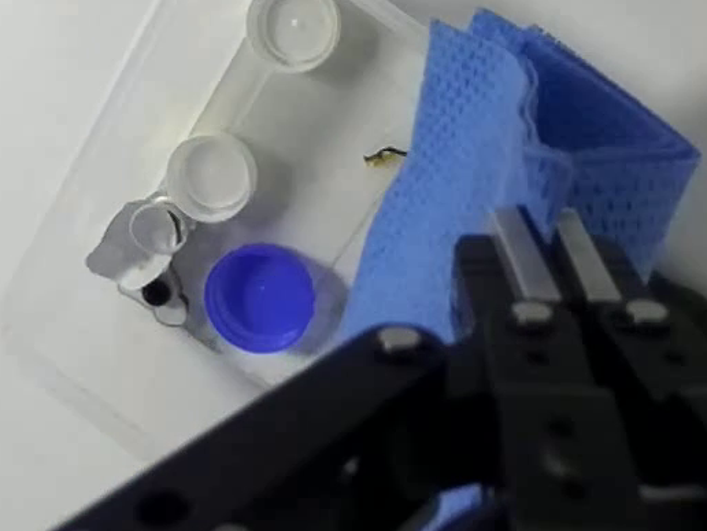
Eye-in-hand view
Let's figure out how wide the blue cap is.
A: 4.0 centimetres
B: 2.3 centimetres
A: 4.0 centimetres
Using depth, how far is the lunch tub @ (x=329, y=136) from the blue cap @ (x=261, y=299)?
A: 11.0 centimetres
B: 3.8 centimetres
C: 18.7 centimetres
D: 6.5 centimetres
D: 6.5 centimetres
